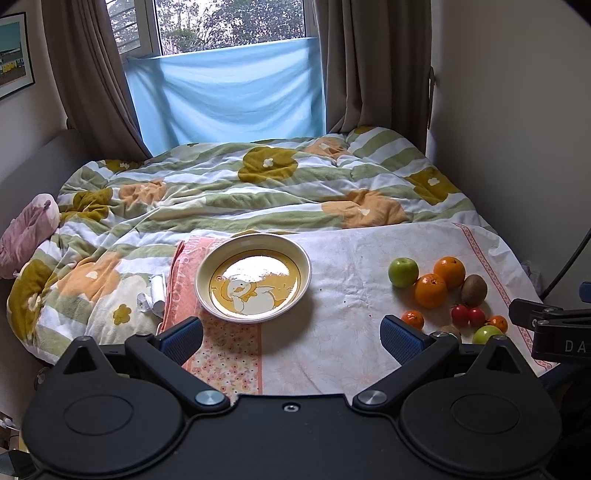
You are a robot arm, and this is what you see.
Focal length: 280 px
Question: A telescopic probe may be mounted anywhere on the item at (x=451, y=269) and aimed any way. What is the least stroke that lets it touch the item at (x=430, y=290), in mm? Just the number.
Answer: 19

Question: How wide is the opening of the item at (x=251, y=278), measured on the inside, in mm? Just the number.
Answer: 187

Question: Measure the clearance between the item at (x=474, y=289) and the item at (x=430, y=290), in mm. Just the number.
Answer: 33

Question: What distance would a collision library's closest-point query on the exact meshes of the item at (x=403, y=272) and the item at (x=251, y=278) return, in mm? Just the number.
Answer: 130

